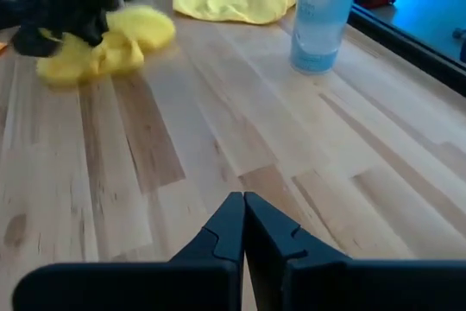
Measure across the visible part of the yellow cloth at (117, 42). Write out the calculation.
Physical size ≈ 20.3 cm
Edges: (37, 69), (173, 24)
Size in the image = √((173 - 37)² + (69 - 24)²) = 143 px
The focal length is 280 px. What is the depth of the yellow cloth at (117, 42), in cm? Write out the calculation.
Distance = focal length · physical size / size in the image = 280 · 20.3 / 143 = 39.7 cm
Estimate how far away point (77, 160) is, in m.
0.29
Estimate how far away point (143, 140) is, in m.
0.30
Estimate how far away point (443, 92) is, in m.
0.32
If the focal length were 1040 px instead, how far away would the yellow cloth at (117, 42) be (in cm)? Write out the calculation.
Distance = focal length · physical size / size in the image = 1040 · 20.3 / 143 = 147.6 cm
